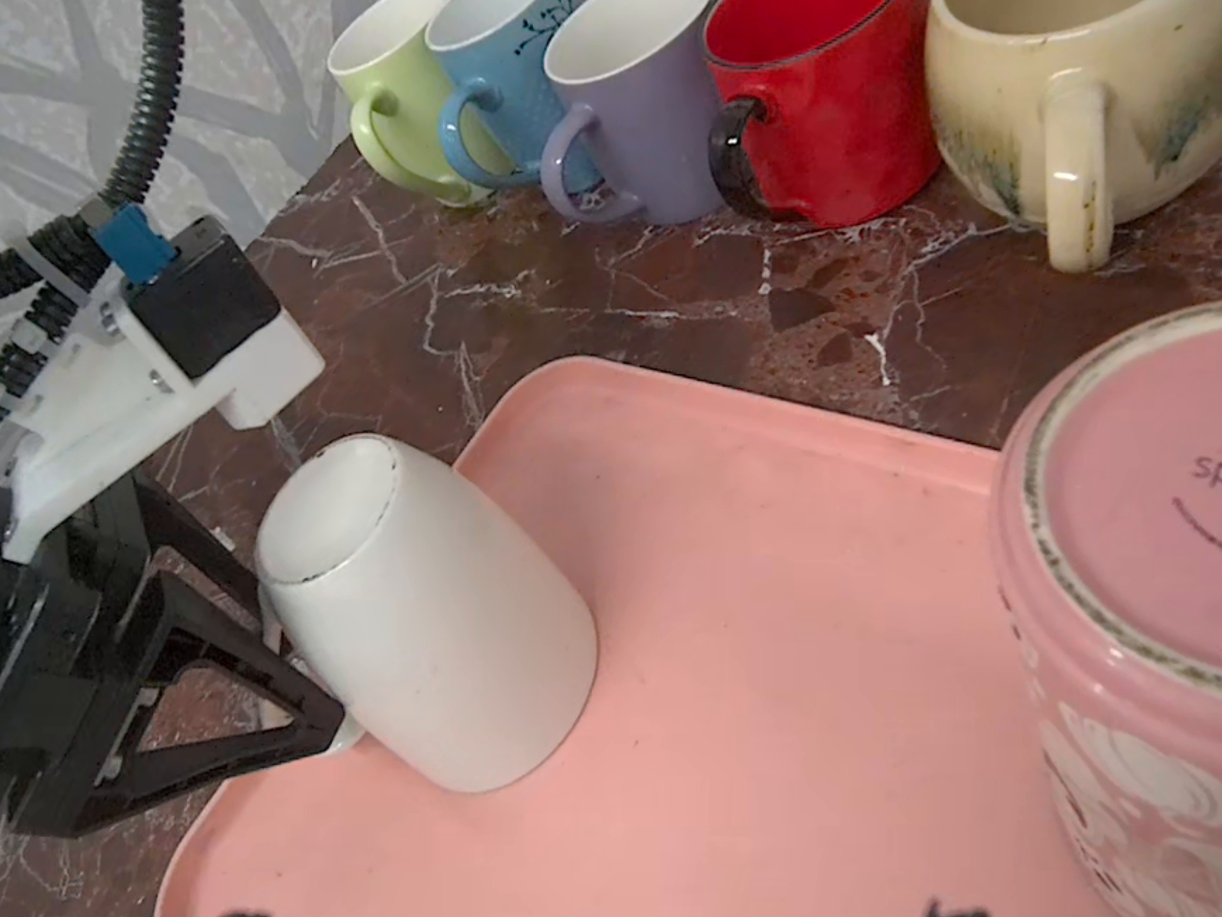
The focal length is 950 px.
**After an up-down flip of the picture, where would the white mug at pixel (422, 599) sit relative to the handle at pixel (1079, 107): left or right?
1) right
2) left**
2)

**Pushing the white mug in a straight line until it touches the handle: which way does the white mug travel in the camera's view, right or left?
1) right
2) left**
1)

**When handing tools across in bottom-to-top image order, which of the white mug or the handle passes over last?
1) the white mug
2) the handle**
2)

